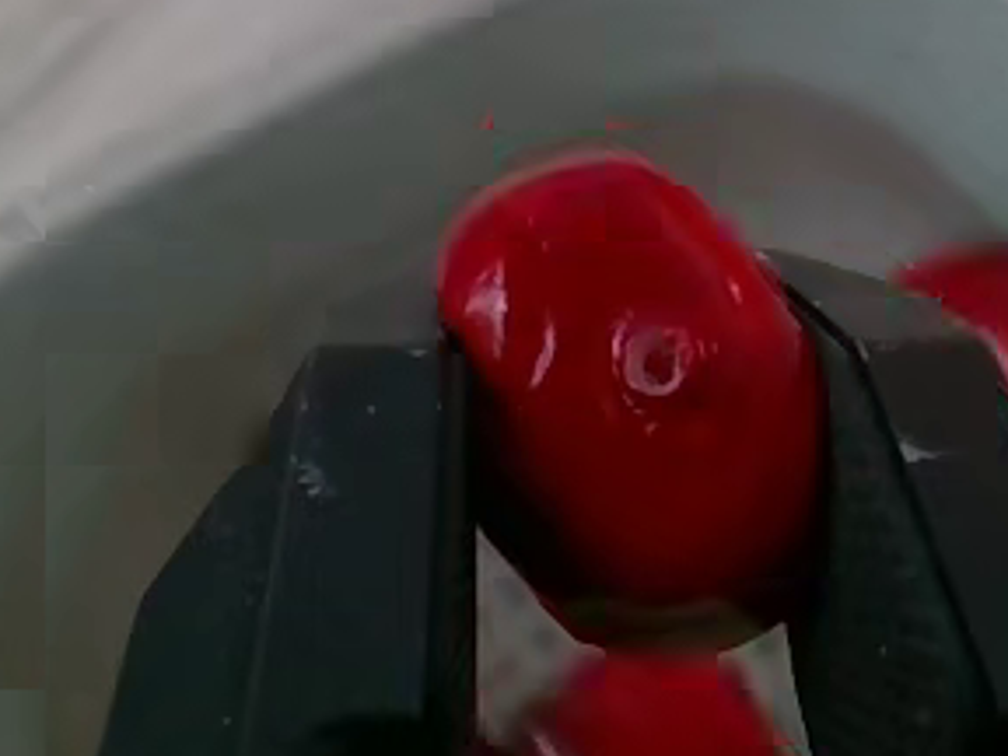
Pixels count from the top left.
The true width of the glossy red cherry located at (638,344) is 19 mm.
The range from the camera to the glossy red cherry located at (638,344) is 77 mm.
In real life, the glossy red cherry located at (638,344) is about 27 mm long.
